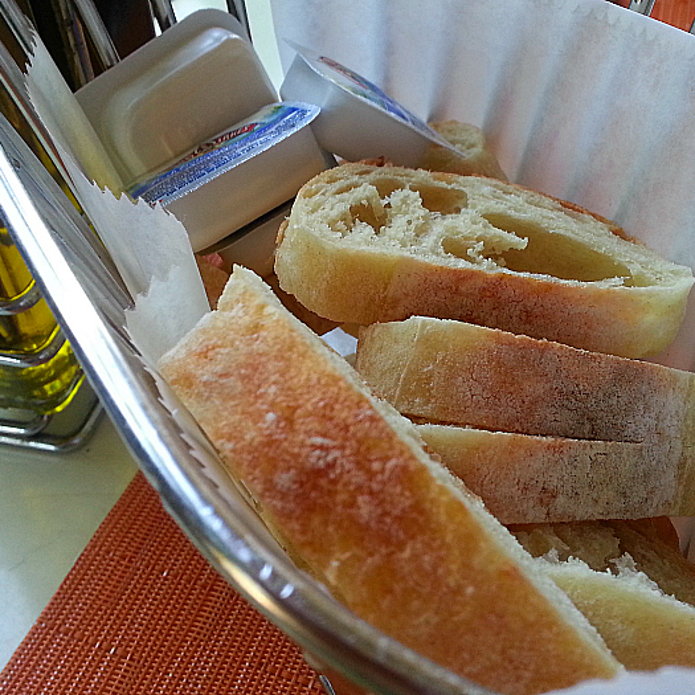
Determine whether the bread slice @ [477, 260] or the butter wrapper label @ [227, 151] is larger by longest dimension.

The bread slice

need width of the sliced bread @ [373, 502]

3.0 cm

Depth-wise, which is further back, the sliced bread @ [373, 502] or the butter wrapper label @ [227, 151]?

The butter wrapper label

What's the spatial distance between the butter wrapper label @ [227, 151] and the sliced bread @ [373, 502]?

13.9 cm

